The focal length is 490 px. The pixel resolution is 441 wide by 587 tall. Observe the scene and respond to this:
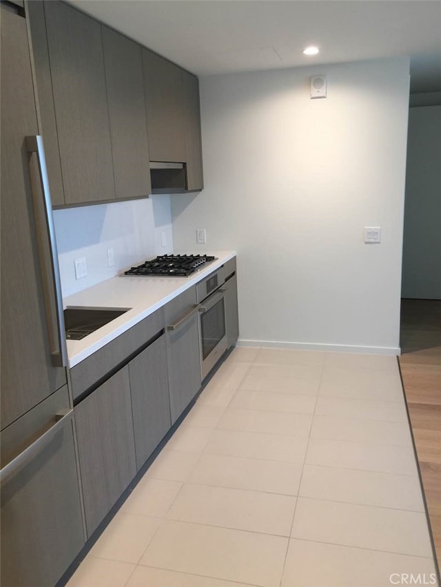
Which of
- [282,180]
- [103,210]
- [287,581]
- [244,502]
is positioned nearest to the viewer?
[287,581]

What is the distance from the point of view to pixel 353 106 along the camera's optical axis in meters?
3.84

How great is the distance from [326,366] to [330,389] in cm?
45

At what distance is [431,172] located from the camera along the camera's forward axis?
563 centimetres

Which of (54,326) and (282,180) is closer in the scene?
(54,326)

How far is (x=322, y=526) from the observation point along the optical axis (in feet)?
7.29

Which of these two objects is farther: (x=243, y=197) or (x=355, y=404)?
(x=243, y=197)

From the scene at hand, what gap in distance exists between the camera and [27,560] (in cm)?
163

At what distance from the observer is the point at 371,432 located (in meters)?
3.00

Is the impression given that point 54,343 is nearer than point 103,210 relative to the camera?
Yes

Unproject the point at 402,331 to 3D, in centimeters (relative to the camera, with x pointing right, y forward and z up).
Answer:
(177, 481, -37)

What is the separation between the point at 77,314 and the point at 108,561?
46.2 inches

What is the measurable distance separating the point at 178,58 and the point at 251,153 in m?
1.02

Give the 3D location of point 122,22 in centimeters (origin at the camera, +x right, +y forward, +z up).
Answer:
(-51, 255, 140)

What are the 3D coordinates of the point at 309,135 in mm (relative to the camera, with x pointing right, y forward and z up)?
(711, 3973, 1268)

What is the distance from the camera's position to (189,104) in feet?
12.7

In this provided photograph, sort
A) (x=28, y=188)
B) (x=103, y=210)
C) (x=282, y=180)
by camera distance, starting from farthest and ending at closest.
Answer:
(x=282, y=180) → (x=103, y=210) → (x=28, y=188)

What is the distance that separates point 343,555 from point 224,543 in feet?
1.65

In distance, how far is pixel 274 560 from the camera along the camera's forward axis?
2037 mm

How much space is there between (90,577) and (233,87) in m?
3.56

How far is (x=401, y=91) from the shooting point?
374cm

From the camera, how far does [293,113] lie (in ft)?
13.0

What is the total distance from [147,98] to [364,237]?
2036mm
